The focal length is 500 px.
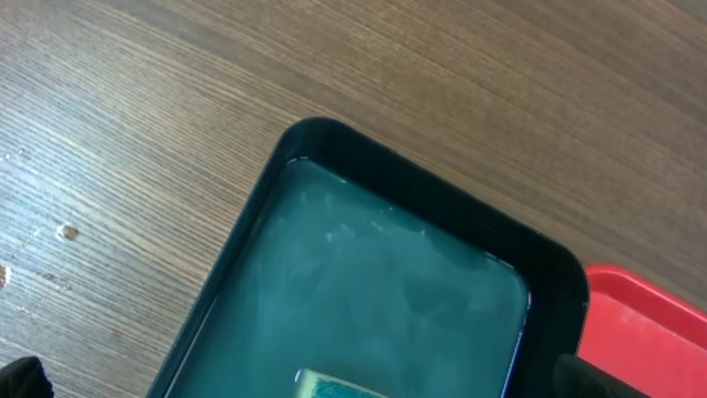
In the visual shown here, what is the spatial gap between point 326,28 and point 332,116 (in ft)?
0.201

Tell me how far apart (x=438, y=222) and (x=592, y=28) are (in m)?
0.217

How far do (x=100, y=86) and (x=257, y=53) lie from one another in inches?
3.66

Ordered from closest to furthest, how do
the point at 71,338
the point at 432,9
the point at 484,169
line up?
the point at 71,338 < the point at 484,169 < the point at 432,9

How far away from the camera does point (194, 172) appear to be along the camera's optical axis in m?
0.267

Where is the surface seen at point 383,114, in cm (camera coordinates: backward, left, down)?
(-31.7, -1.8, -5.3)

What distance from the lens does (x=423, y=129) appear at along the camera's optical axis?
1.064 feet

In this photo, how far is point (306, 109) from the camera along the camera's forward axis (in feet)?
0.986

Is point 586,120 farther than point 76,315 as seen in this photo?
Yes

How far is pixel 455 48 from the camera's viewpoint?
1.151ft

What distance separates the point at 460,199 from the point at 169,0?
8.09 inches

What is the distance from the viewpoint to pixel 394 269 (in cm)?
28.8

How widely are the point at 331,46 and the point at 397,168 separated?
0.101 metres

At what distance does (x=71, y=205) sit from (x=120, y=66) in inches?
3.29

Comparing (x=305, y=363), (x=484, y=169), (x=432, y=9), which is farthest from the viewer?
(x=432, y=9)

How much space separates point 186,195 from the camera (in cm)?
26.2

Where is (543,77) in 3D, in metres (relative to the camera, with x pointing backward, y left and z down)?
(-0.369, -0.133, -0.086)

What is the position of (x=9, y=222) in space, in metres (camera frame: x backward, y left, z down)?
(-0.228, 0.170, 0.011)

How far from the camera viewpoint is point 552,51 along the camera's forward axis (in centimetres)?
37.9

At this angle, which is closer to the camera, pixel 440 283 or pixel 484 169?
pixel 440 283

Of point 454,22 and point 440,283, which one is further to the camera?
point 454,22

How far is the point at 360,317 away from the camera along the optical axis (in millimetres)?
274

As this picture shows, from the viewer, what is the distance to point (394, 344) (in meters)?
0.276
